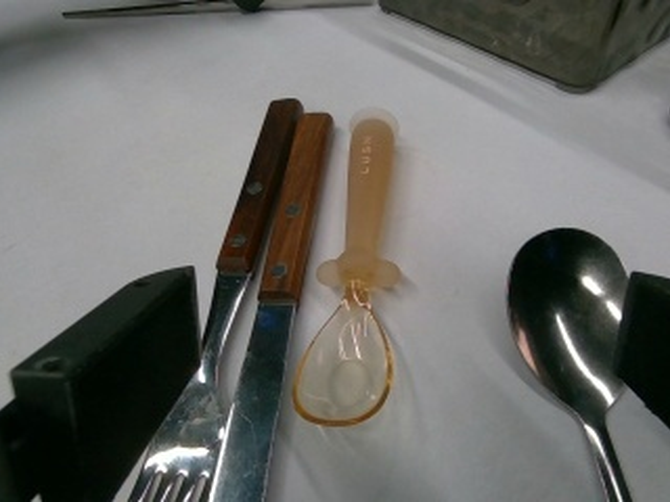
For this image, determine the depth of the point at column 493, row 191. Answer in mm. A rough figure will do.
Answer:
168 mm
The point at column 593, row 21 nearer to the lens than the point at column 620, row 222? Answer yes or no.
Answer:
No
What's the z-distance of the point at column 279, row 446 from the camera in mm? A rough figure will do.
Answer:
124 mm
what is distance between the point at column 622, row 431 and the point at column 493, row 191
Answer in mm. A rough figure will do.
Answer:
91 mm
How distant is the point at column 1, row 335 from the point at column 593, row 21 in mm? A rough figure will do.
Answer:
255 mm
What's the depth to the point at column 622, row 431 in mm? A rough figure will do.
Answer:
109 mm
